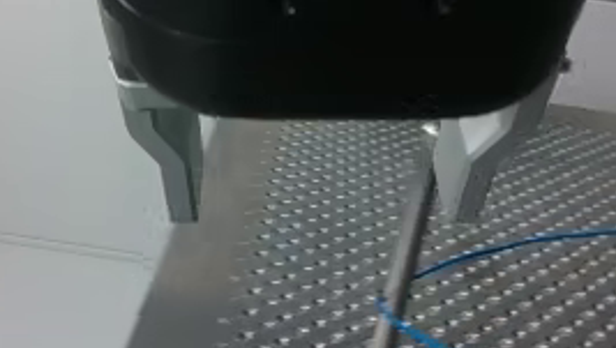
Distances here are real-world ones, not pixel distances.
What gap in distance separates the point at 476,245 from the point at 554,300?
0.067 m

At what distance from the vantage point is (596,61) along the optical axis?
1215mm

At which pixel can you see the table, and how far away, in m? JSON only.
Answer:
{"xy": [605, 333], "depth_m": 0.444}

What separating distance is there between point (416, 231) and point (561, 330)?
184 millimetres

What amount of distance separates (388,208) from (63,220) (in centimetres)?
109.5

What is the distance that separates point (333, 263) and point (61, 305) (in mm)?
1040

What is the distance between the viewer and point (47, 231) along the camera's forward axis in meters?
1.481

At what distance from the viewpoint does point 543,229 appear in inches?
21.43

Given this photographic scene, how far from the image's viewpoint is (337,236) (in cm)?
49.5

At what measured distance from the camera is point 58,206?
1.447 metres

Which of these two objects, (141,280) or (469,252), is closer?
(469,252)

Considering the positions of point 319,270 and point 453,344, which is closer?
point 453,344

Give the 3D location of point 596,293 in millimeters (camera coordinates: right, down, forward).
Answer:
(192, 80, 480)

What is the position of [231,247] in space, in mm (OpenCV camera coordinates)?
(-51, 49, 464)

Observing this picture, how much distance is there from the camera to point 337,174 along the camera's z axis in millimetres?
576

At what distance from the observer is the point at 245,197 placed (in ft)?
1.717

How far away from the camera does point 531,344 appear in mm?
424

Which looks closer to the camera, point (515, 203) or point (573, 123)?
point (515, 203)

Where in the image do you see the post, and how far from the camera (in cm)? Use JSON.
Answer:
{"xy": [397, 277], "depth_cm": 32.5}
